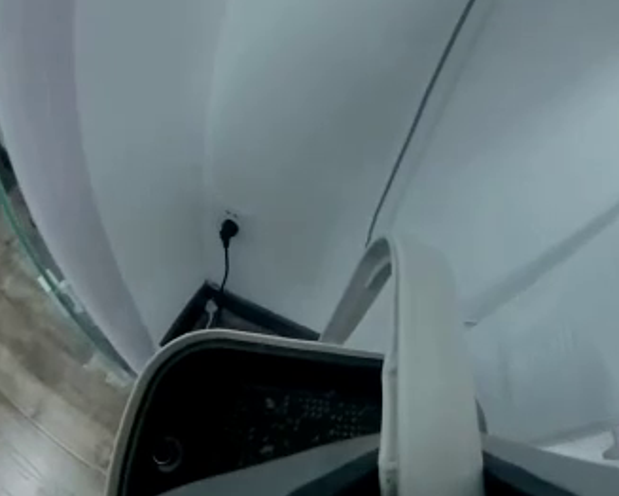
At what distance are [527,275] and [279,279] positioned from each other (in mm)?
520

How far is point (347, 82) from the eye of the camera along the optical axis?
360mm

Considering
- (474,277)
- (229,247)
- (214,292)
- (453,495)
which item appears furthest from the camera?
(214,292)

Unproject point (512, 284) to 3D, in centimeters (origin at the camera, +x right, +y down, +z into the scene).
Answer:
(35.3, 5.9, 41.6)

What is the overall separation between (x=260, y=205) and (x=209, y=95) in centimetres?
20.1

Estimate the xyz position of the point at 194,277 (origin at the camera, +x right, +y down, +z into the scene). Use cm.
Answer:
(-28.3, 6.5, 73.6)

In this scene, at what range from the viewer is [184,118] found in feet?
1.445

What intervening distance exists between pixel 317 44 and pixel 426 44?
136 mm

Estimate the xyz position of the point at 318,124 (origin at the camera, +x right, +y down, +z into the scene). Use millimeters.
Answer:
(6, -176, 413)

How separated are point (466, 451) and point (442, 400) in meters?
0.018

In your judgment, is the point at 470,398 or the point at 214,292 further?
the point at 214,292

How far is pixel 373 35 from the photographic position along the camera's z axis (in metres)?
0.310

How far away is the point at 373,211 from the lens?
46.0 cm

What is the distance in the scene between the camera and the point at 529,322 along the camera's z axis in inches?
14.48

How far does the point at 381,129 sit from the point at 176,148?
0.311 metres

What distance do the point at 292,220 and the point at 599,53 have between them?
52.1cm

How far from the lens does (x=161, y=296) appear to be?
62.9 cm

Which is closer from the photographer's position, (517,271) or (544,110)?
(544,110)

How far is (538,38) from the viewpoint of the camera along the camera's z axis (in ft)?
0.715

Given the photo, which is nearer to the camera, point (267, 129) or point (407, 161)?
point (407, 161)

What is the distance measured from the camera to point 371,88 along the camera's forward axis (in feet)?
1.147

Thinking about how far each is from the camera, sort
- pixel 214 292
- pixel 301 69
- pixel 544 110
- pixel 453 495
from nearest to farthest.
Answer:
1. pixel 453 495
2. pixel 544 110
3. pixel 301 69
4. pixel 214 292

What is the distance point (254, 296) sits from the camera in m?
0.760
